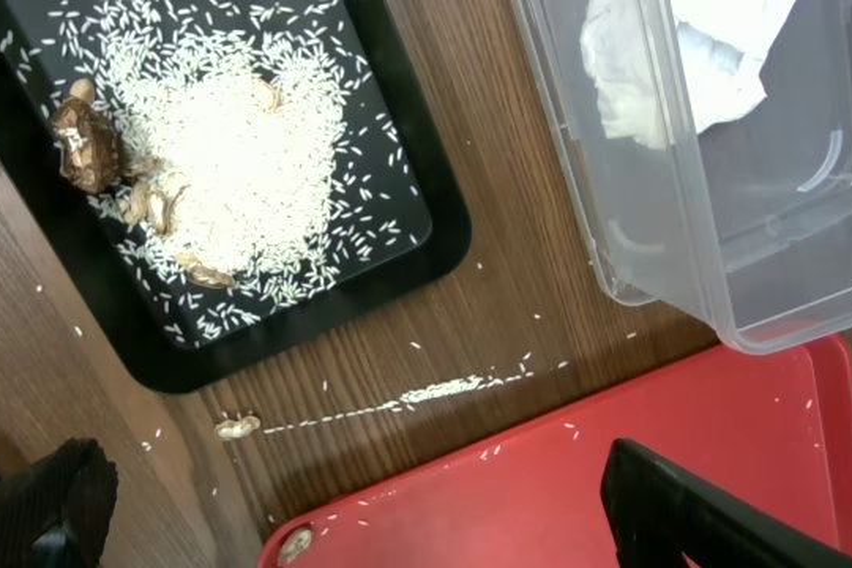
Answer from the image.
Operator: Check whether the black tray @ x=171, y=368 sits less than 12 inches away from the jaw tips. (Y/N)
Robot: Y
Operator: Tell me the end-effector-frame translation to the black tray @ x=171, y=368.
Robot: left 4.1 inches / down 3.7 inches / forward 6.4 inches
